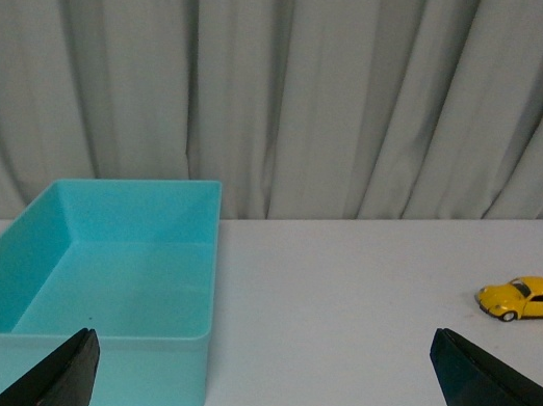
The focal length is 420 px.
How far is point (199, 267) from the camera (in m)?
0.581
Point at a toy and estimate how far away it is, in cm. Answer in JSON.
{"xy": [527, 296], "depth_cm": 45.9}
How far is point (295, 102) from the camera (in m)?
0.566
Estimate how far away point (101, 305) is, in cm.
49.8
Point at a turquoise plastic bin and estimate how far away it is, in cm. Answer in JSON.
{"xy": [111, 256], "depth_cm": 60.1}
